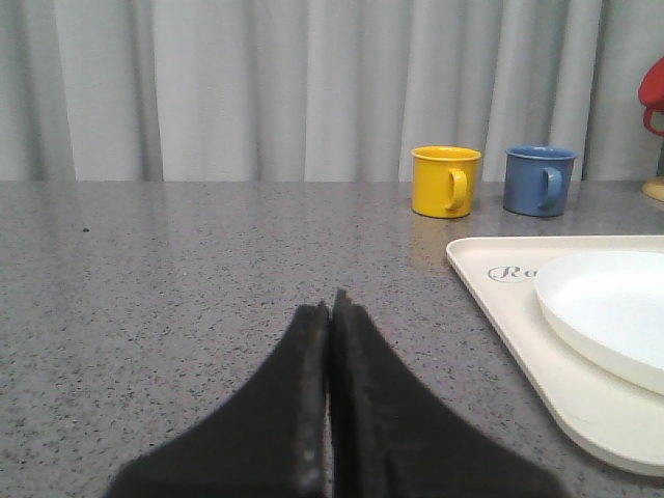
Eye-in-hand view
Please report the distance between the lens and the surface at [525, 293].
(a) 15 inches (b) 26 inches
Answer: (a)
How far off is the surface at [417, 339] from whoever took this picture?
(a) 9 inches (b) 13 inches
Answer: (b)
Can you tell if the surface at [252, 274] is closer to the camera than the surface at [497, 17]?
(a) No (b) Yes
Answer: (b)
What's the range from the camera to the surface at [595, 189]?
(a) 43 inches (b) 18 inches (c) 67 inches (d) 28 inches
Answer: (d)
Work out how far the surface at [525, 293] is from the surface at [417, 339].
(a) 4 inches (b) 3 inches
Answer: (a)
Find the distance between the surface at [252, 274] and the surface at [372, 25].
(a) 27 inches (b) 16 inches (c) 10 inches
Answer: (b)
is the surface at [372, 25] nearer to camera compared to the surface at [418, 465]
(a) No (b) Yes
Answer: (a)
